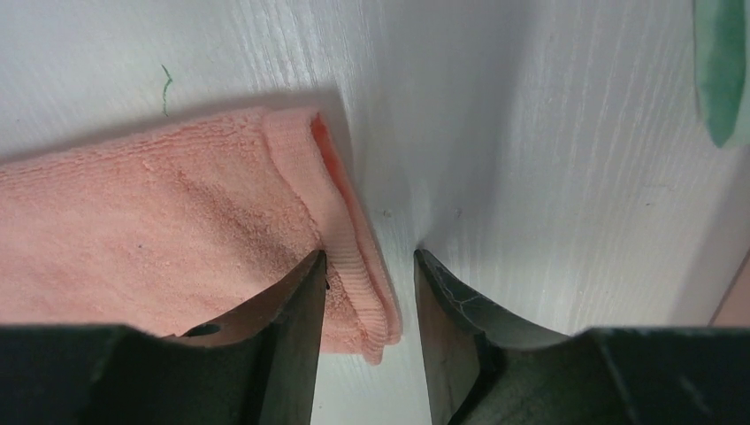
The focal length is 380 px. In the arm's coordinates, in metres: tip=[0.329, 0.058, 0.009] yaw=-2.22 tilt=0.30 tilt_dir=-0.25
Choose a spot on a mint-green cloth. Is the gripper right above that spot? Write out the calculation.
Mint-green cloth: pixel (723, 44)
Going straight down, the gripper lands at: (369, 256)
Gap right in the picture ≈ 0.087 m
Gap up in the picture ≈ 0.080 m
Picture right, in the arm's axes = (cos(yaw), sin(yaw)) = (cos(-2.22), sin(-2.22)) = (-0.605, -0.797)
Picture up, in the arm's axes = (-sin(yaw), cos(yaw)) = (0.797, -0.605)
Move = gap right * picture right + gap up * picture up = 0.087 * (-0.605, -0.797) + 0.080 * (0.797, -0.605) = (0.011, -0.118) m
Target = tip + move = (0.329, 0.058) + (0.011, -0.118) = (0.340, -0.060) m
Length of the move = sqrt(0.011^2 + (-0.118)^2) = 0.119 m
Lined up (within 0.02 m)? 0.119 >= 0.02, so no
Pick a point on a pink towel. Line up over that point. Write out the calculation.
Pink towel: pixel (160, 220)
Going straight down, the gripper lands at: (369, 256)
Gap right in the picture ≈ -0.079 m
Gap up in the picture ≈ 0.014 m
Picture right, in the arm's axes = (cos(yaw), sin(yaw)) = (cos(-2.22), sin(-2.22)) = (-0.605, -0.797)
Picture up, in the arm's axes = (-sin(yaw), cos(yaw)) = (0.797, -0.605)
Move = gap right * picture right + gap up * picture up = -0.079 * (-0.605, -0.797) + 0.014 * (0.797, -0.605) = (0.059, 0.054) m
Target = tip + move = (0.329, 0.058) + (0.059, 0.054) = (0.388, 0.112) m
Length of the move = sqrt(0.059^2 + 0.054^2) = 0.080 m
Lined up before the move (within 0.02 m)? 0.080 >= 0.02, so no
